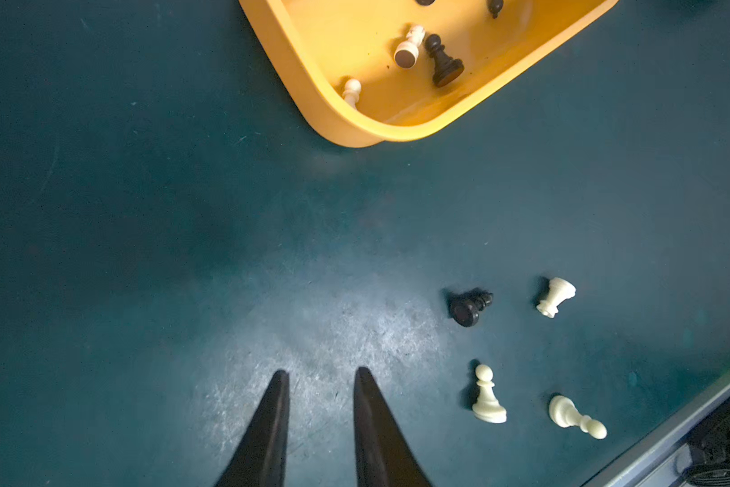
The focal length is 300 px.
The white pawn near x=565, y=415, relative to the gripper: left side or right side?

right

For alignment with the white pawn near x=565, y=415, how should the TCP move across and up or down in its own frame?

right 18.8 centimetres; down 14.1 centimetres

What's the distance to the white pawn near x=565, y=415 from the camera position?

23.1 centimetres

